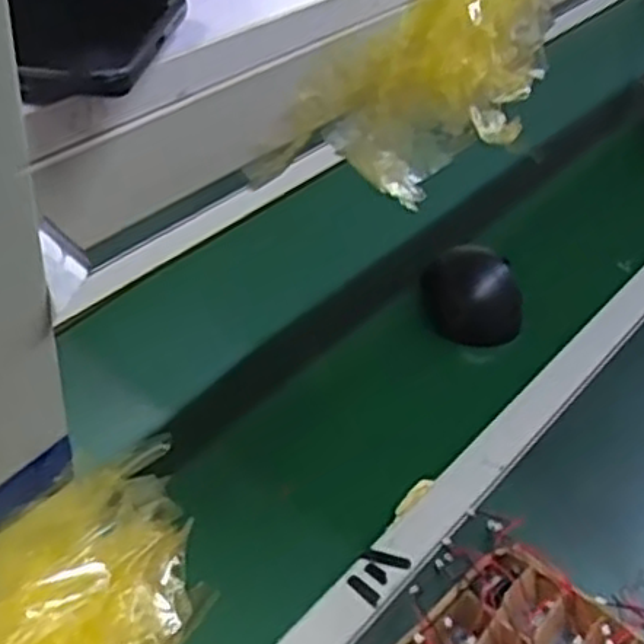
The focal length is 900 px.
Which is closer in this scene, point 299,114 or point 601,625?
point 299,114

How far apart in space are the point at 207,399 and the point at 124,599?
0.572m

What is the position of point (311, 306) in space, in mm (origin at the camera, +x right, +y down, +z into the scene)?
(-12, -16, 965)

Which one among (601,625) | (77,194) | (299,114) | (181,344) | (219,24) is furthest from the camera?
(181,344)

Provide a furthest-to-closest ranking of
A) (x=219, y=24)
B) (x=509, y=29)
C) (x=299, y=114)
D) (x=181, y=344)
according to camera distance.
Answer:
(x=181, y=344) > (x=509, y=29) > (x=299, y=114) > (x=219, y=24)

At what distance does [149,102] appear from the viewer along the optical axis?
0.289m

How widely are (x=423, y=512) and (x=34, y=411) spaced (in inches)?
23.54

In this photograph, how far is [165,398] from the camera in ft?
2.753

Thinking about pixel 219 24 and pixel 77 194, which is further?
pixel 219 24

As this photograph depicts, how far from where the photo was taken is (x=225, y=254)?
1117 mm

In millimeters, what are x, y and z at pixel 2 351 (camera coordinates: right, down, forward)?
(-86, 8, 237)

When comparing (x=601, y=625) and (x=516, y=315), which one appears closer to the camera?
(x=601, y=625)

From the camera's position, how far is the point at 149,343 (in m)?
0.939

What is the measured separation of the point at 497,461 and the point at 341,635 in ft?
0.783

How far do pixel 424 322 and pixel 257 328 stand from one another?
19.8 cm

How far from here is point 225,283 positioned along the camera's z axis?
41.58 inches

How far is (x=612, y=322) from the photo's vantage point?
1.054m

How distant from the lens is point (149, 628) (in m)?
0.289

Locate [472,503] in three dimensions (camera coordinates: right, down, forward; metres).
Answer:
(0.136, 0.164, 0.821)

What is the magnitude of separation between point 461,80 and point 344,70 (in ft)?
0.199

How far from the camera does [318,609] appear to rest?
0.723m

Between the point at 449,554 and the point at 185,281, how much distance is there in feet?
1.556

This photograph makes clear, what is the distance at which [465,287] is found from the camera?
100.7 centimetres
